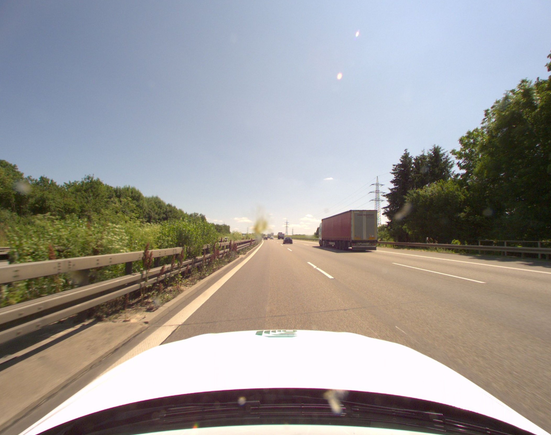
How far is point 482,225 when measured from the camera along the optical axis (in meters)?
23.0

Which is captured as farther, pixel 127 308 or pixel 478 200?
pixel 478 200

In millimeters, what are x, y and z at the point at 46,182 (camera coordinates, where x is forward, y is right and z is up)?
(35993, -32508, 4797)

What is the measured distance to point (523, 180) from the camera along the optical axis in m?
19.4

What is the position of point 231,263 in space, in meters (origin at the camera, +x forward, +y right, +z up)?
(13.43, -2.39, -2.48)

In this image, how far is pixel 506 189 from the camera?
2105 cm

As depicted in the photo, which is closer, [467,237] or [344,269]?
[344,269]

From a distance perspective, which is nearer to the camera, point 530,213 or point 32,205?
point 530,213

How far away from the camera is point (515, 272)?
10353 mm

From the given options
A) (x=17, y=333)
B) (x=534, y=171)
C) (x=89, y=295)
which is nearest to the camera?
(x=17, y=333)

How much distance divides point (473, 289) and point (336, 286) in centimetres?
373

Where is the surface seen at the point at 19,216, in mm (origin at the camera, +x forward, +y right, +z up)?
(31209, -31836, 89)

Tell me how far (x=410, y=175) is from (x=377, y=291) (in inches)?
1462

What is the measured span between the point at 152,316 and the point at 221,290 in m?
2.80

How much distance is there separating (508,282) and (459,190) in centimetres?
2439

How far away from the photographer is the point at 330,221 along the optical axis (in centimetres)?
3237

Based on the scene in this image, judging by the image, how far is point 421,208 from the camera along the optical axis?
95.1ft

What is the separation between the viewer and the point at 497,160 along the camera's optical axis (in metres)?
22.9

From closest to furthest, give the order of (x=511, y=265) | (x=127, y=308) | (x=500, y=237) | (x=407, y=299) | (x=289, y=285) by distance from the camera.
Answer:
(x=127, y=308), (x=407, y=299), (x=289, y=285), (x=511, y=265), (x=500, y=237)

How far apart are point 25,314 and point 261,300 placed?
4.21 metres

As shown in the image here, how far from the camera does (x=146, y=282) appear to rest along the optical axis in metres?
5.20

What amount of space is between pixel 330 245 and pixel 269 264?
2127 cm

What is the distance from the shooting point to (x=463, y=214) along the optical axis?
24.0m
